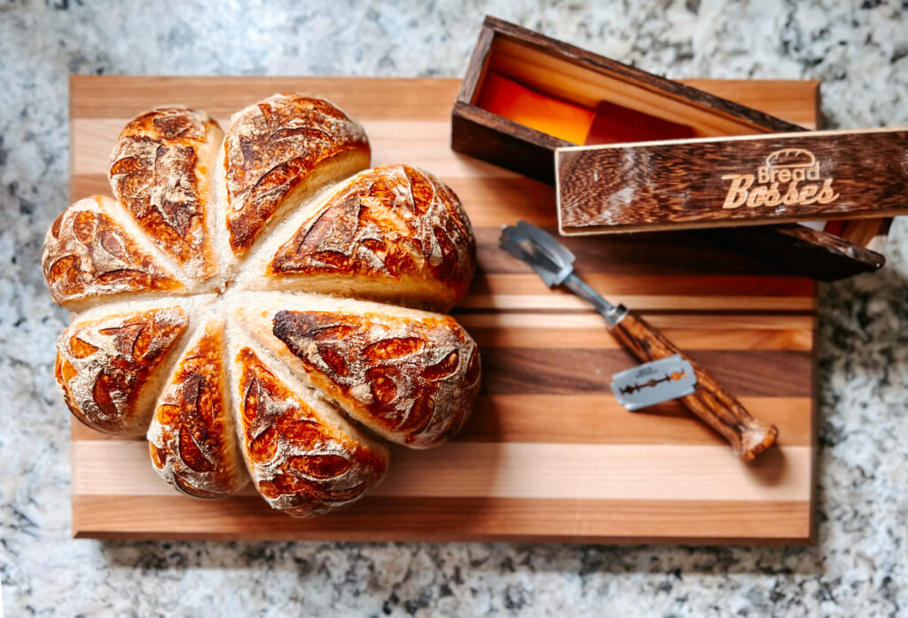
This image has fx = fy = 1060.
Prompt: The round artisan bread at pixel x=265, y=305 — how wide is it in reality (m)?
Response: 0.216

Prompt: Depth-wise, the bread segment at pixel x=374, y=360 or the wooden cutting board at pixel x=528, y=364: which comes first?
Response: bread segment

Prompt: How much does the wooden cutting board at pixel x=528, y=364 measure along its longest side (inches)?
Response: 16.8

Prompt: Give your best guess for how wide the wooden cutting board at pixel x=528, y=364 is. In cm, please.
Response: 27.7

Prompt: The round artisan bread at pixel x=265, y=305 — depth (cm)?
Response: 49.5

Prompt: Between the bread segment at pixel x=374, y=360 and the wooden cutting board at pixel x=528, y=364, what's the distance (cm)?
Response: 11.7

